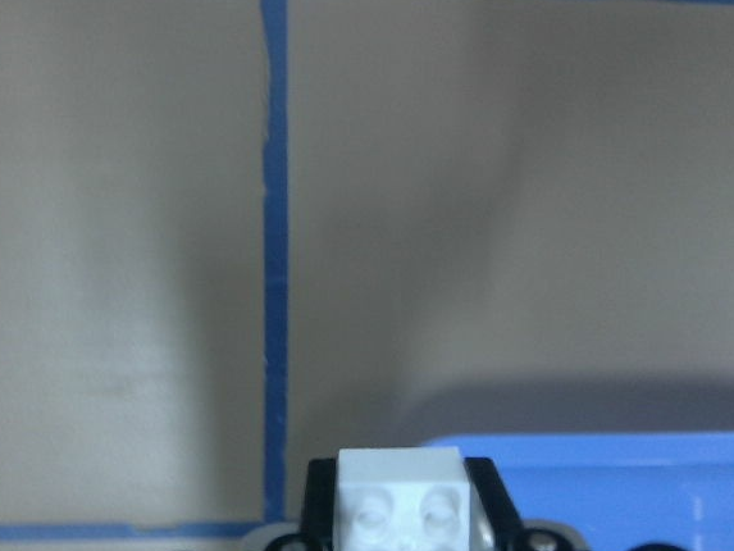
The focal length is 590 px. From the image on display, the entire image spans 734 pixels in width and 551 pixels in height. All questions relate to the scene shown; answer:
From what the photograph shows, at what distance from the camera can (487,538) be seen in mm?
121

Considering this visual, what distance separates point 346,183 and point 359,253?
2.9cm

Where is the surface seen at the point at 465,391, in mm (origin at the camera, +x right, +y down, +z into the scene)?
(44, 52, 266)

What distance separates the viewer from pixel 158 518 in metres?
0.268

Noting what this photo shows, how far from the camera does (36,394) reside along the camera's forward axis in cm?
24.9

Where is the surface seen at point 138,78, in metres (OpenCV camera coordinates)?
(-0.085, -0.074, 0.221)

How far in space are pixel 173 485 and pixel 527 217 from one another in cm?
19.5

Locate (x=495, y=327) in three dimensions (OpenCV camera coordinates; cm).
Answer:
(5.6, 2.3, 25.9)

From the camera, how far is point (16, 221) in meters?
0.230

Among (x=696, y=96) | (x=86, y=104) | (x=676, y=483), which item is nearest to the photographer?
(x=86, y=104)

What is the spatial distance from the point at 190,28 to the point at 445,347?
0.163 meters

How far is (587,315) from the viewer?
0.859 feet

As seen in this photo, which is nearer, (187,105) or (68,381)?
(187,105)

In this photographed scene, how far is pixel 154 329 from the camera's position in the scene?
0.808ft

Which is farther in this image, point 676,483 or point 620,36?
point 676,483

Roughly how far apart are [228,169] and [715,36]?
198mm

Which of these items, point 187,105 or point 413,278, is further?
point 413,278

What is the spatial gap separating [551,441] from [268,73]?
0.596 ft

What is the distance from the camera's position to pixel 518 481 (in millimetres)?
277

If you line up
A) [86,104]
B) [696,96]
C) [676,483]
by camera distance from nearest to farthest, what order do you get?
[86,104] < [696,96] < [676,483]

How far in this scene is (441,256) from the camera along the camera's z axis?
0.250m

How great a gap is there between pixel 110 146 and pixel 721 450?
27.3cm

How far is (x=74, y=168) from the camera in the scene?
0.745 feet
